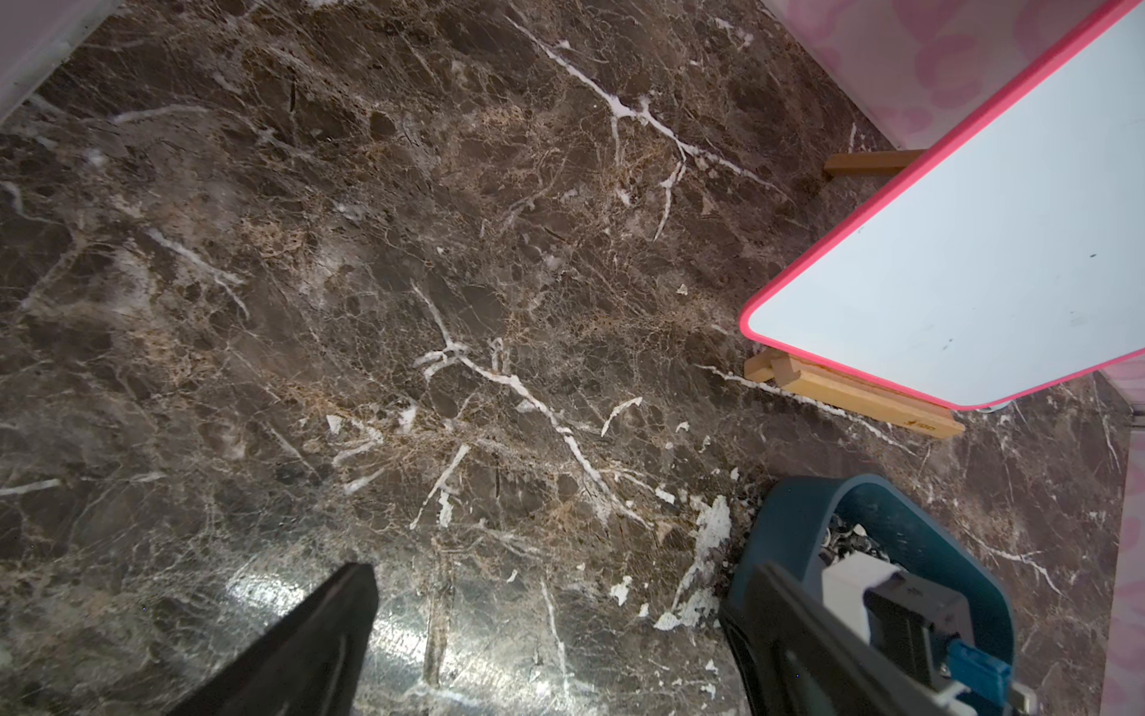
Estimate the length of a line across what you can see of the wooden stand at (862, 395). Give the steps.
True span ~ 19.0 cm
Opposite edges: (748, 359), (964, 428)
Span in pixels = sqrt((964 - 748)**2 + (428 - 359)**2) = 227 px
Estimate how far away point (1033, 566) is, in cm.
45.5
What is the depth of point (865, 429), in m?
0.38
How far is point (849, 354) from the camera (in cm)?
28.6
